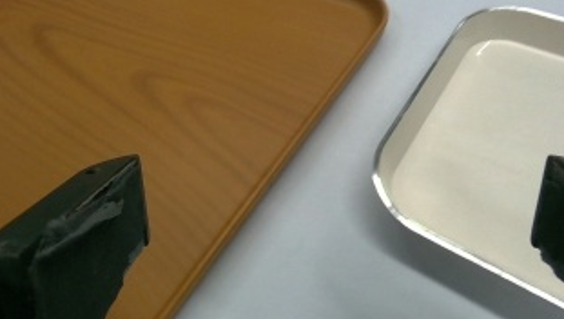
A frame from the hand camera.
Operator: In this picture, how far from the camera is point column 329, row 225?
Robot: about 0.171 meters
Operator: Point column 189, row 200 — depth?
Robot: about 0.184 meters
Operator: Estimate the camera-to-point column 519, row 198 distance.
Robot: about 0.166 meters
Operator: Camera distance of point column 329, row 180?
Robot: about 0.183 meters
